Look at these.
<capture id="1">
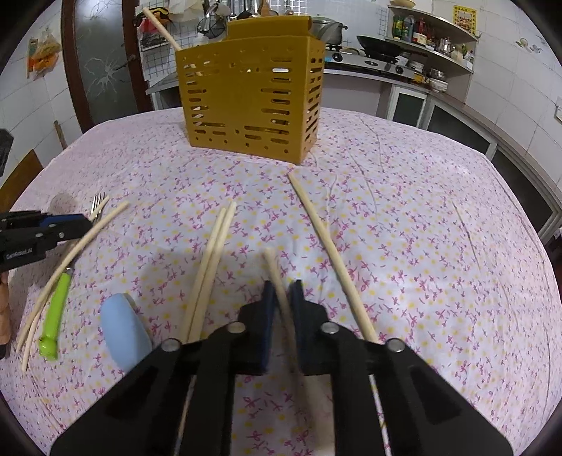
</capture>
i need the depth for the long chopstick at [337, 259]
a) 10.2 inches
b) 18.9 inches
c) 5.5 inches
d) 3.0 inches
c
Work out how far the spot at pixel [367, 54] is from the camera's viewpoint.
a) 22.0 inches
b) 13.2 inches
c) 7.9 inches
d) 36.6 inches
d
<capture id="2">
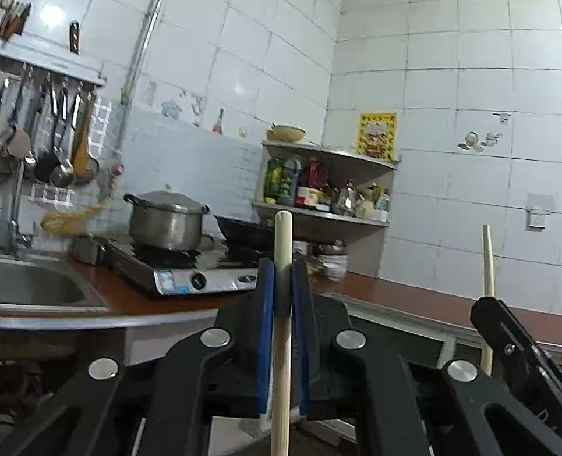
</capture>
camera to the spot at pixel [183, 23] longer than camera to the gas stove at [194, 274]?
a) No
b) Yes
b
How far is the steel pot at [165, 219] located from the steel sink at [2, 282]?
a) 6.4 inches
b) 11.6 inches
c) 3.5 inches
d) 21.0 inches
d
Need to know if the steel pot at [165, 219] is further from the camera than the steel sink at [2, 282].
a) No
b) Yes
b
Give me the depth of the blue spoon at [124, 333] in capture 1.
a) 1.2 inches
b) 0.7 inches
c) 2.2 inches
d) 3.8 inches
d
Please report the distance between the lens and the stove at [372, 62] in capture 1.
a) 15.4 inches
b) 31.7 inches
b
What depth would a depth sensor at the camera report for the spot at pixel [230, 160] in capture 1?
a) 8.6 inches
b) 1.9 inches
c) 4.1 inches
a
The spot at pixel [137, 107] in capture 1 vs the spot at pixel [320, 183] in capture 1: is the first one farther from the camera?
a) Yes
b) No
a
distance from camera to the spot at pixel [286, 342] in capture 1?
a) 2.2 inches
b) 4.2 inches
b
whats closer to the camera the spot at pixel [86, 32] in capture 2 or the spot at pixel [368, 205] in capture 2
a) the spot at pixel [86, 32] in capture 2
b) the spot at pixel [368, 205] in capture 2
a
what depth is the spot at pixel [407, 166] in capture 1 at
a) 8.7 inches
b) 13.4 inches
a
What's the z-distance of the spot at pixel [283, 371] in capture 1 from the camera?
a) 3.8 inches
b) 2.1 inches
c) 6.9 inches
a
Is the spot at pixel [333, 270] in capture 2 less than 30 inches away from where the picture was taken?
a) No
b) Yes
a
